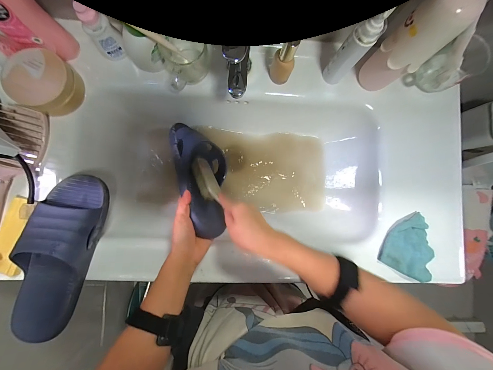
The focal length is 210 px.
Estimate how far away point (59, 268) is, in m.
0.325
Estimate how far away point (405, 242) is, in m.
0.433
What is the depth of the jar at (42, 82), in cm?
39.8
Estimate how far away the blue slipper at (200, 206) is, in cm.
44.4
